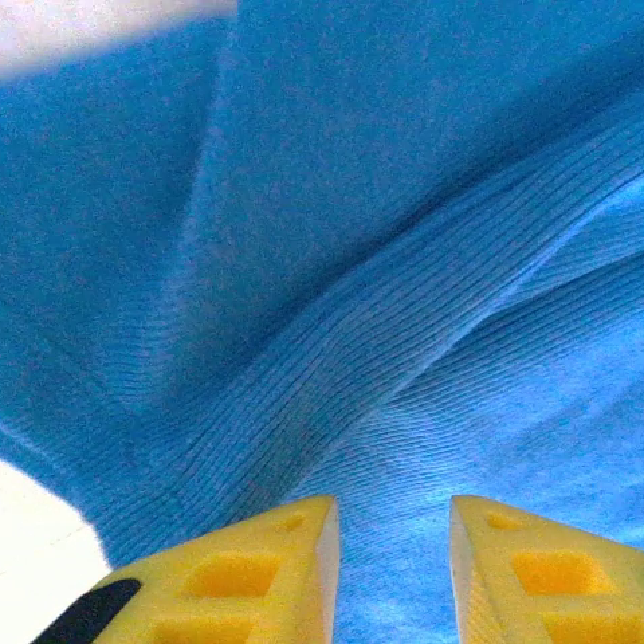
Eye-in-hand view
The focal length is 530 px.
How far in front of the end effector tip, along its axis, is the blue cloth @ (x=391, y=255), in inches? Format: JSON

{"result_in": 0.8}

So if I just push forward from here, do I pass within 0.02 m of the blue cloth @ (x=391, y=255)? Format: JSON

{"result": false}

